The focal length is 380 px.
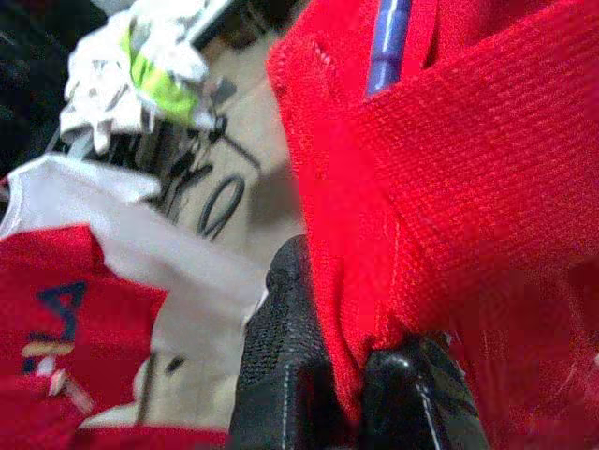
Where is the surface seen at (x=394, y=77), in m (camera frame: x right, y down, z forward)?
(0.015, -0.024, 0.062)

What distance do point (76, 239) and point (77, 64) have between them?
1.349 ft

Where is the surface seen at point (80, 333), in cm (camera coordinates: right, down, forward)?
(-41.8, 20.7, 71.1)

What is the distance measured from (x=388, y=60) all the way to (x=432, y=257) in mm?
33

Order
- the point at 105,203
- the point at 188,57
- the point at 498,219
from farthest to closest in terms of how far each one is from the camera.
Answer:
the point at 105,203
the point at 188,57
the point at 498,219

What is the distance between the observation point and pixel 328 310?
6.1 cm

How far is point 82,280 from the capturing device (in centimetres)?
71.1

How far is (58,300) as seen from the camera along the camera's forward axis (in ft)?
2.28

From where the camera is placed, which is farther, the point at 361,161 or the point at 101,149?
the point at 101,149

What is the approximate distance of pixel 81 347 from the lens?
70.8cm

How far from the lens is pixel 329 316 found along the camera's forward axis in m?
0.06

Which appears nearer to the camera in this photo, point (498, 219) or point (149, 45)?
point (498, 219)

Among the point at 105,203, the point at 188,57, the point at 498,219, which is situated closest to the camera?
the point at 498,219

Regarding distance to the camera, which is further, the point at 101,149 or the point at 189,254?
the point at 189,254

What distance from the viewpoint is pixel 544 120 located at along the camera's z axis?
4.9 centimetres

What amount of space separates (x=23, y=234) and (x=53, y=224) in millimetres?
158

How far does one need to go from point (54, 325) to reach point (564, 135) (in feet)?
2.73

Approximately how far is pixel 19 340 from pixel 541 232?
83.3cm

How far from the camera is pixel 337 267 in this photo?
6.1 centimetres

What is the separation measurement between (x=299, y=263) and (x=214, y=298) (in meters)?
1.04

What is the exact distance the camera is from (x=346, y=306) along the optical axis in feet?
0.20

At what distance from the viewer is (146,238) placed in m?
0.91

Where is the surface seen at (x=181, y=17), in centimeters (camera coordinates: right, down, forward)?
(-23.0, -39.7, 71.8)
